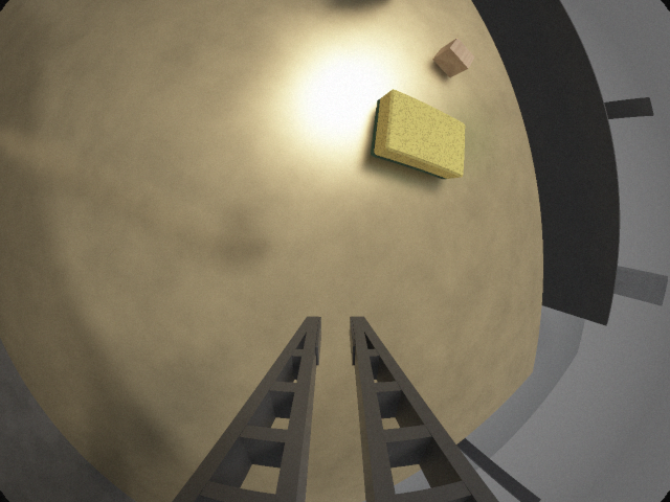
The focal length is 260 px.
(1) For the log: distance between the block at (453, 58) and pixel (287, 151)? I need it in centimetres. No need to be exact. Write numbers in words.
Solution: Twenty-two centimetres.
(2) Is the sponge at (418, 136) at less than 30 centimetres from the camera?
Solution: Yes.
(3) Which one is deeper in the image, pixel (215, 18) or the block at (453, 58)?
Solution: The block at (453, 58).
